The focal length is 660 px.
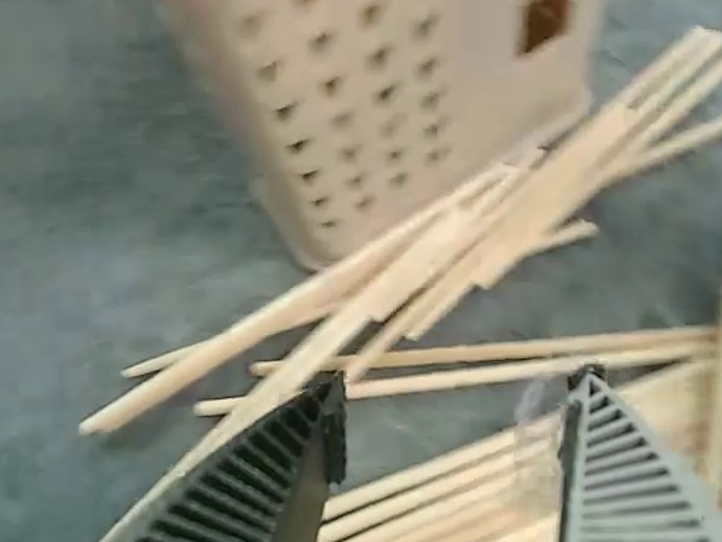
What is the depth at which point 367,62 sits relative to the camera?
18.5 centimetres

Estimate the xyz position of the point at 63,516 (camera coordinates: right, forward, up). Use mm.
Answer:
(-109, 244, -90)

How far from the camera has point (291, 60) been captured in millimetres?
170

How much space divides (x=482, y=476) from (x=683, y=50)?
0.639ft

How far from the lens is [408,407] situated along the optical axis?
0.236 metres

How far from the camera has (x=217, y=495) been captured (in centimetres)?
9.5

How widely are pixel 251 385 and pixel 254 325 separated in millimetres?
24

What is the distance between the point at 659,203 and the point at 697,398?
0.255 ft

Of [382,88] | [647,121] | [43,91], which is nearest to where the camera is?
[382,88]

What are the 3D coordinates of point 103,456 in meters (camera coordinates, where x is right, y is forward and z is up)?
(-0.097, 0.251, -0.070)

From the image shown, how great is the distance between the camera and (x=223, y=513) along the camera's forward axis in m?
0.093

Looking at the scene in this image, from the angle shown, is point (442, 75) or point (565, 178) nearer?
point (442, 75)

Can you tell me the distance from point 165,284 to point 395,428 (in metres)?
0.117

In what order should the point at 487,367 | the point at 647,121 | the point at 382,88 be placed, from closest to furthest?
the point at 382,88 < the point at 487,367 < the point at 647,121

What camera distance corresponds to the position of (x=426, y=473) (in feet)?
0.731

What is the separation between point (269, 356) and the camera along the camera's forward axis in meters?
0.256

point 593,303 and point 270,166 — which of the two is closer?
point 270,166

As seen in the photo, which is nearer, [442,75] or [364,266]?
[442,75]

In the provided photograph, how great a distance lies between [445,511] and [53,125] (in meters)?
0.266

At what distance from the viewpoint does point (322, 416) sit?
11.7 cm

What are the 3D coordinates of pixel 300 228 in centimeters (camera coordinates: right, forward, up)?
(-2.3, 25.2, 1.6)

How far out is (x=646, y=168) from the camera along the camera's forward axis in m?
0.261

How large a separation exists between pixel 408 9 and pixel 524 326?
0.119 m
